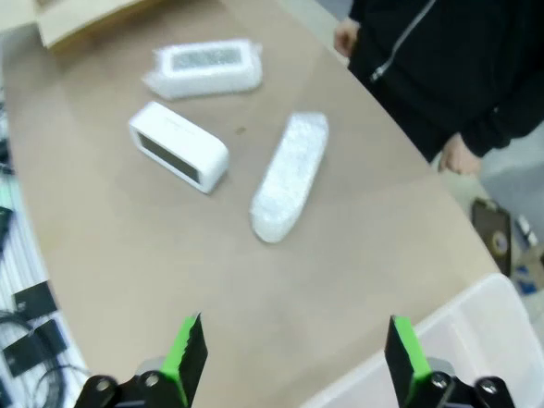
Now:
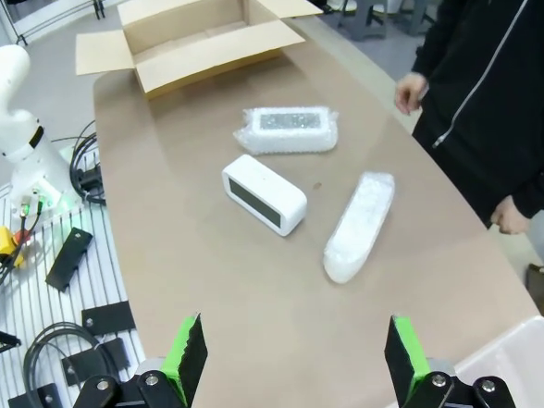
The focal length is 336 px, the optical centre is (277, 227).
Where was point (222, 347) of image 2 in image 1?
[150, 325]
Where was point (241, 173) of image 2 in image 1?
[151, 126]
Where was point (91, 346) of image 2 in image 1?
[26, 332]
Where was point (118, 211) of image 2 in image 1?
[31, 181]
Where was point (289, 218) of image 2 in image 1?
[208, 174]
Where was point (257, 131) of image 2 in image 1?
[169, 74]
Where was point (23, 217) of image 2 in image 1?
out of view
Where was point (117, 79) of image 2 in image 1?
[24, 35]
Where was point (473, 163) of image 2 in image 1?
[417, 98]
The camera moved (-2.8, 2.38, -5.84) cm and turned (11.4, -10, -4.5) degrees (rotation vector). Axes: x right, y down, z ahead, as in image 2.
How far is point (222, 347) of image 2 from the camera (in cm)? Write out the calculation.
Match in image 1: (150, 325)
Lens distortion: too large to triangulate
Depth by eye ≈ 44.0 cm
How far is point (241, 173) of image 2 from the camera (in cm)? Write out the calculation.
Match in image 1: (151, 126)
Lens distortion: too large to triangulate
Depth by eye ≈ 49.7 cm
